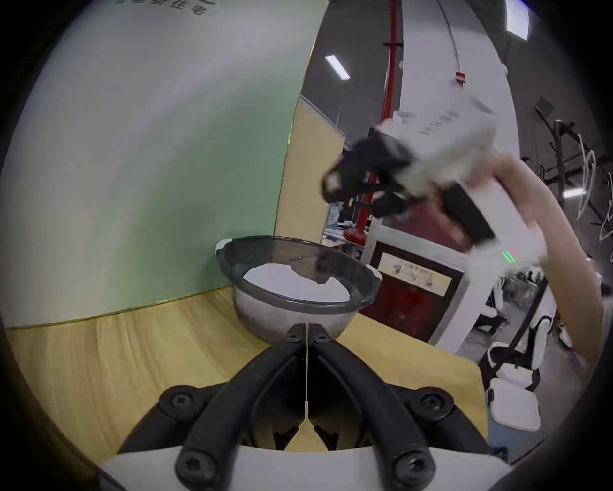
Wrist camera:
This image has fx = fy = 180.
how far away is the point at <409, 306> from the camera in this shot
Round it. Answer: ~38 in.
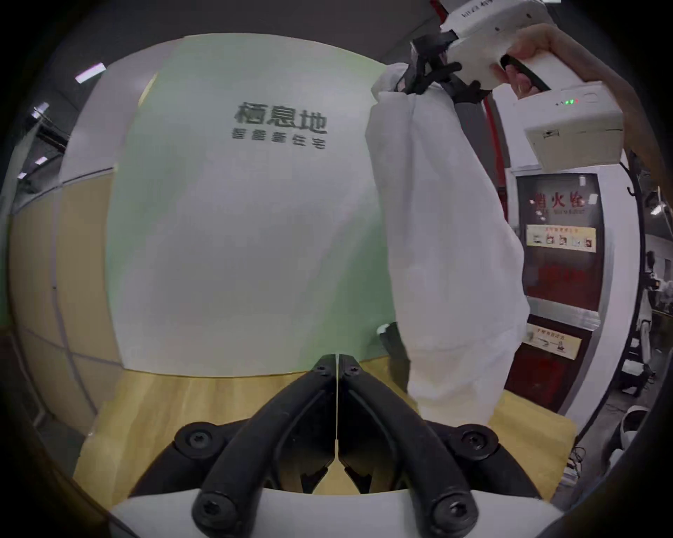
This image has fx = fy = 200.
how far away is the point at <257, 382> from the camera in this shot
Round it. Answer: ~21 in.
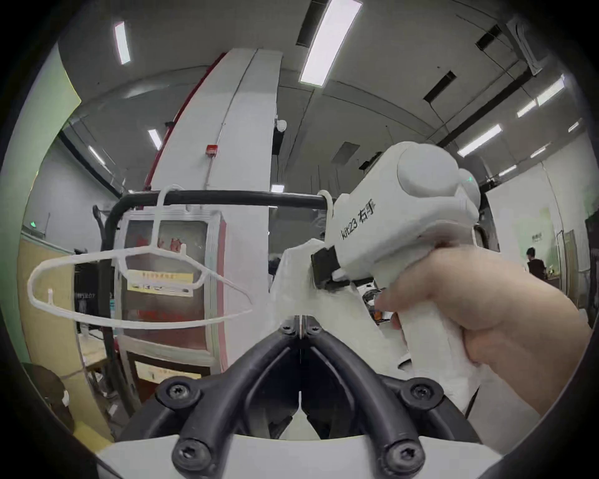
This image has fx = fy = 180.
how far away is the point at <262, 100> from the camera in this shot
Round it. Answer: ~61 in.
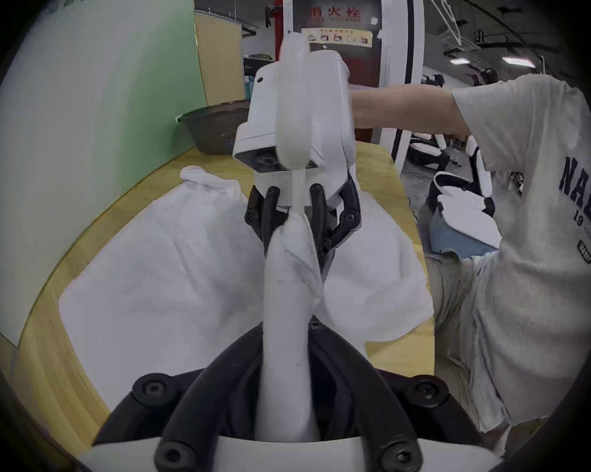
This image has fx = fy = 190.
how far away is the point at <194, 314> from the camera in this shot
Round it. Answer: ~8 in.
